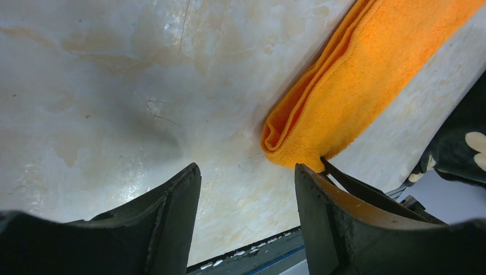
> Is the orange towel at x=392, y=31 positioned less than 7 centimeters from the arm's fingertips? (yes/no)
no
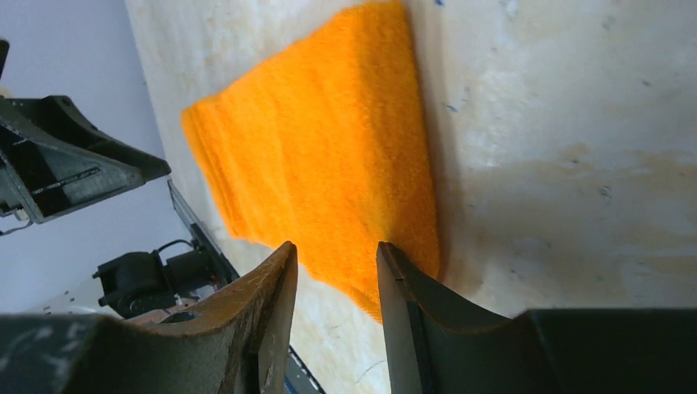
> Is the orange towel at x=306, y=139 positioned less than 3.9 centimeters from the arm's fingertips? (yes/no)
no
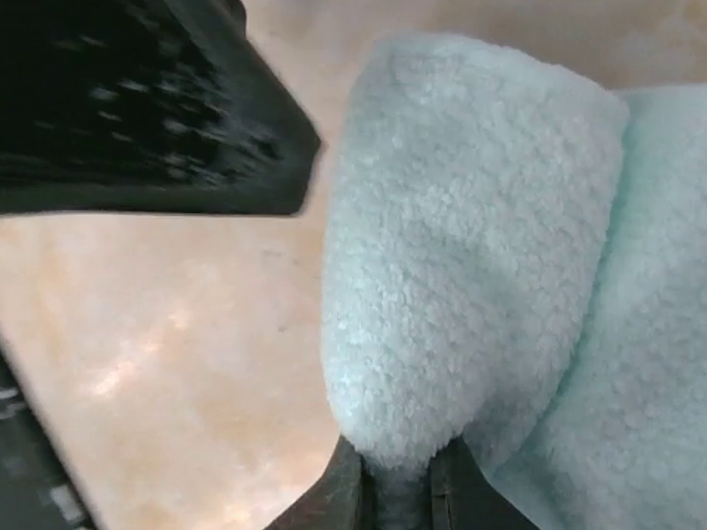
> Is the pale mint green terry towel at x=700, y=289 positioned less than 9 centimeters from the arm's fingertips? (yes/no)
yes
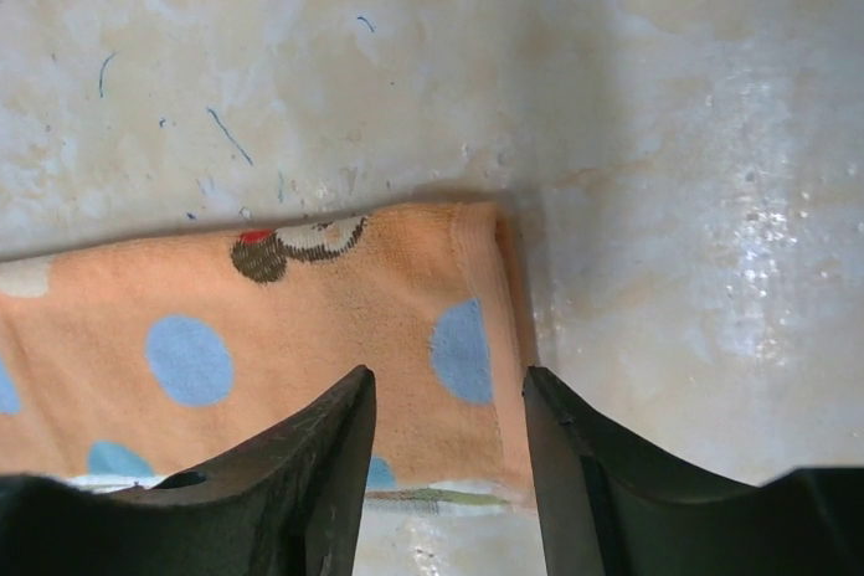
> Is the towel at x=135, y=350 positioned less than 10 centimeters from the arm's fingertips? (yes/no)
no
